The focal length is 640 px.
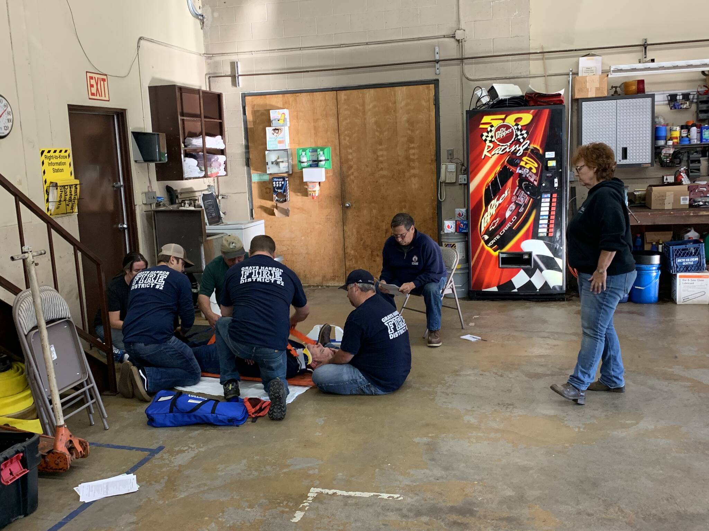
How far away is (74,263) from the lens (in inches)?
219

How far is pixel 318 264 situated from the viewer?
26.3 feet

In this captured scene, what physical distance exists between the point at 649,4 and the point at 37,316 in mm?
6582

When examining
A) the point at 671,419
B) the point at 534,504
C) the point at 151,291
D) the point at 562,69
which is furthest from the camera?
the point at 562,69

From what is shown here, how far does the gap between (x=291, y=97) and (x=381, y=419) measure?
4.94 metres

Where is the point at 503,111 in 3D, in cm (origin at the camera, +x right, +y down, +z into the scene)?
(153, -158, 656)

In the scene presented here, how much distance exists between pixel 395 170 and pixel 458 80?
1.24 meters

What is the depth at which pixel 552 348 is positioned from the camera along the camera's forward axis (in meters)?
5.16

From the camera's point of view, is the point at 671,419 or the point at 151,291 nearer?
the point at 671,419

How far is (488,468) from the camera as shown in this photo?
10.7 feet

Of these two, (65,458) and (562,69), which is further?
(562,69)

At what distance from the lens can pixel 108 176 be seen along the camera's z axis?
6.08 meters

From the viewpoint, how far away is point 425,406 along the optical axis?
4094mm

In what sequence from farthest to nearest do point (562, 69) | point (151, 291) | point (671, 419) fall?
point (562, 69), point (151, 291), point (671, 419)

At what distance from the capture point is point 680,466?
318 centimetres

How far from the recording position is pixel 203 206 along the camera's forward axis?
7273 mm

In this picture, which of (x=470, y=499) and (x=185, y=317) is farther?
(x=185, y=317)

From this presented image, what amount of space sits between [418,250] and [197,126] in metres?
3.15

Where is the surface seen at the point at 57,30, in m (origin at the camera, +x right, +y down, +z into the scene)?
(-2.46, -1.95, 5.33)

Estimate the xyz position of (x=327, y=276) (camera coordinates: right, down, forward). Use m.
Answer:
(-0.34, 0.14, 8.02)

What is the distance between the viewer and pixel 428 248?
545 cm

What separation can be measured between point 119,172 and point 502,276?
4.05 m

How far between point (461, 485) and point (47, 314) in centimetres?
258
